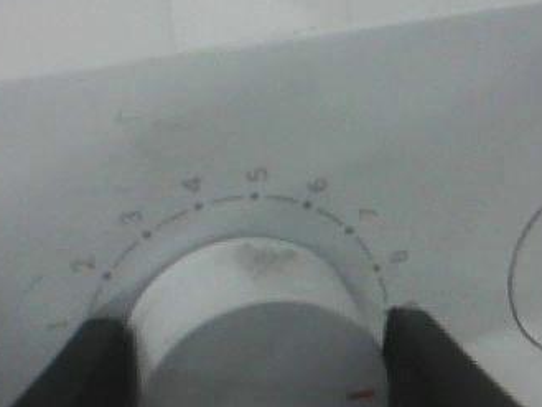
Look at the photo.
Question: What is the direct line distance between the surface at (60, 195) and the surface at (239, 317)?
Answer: Around 1.1 inches

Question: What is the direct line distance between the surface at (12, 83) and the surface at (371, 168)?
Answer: Around 2.0 inches

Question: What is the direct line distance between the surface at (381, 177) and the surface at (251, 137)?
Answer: Around 0.9 inches

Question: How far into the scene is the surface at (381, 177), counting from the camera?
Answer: Around 4.7 inches

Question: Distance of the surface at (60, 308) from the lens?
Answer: Around 4.5 inches

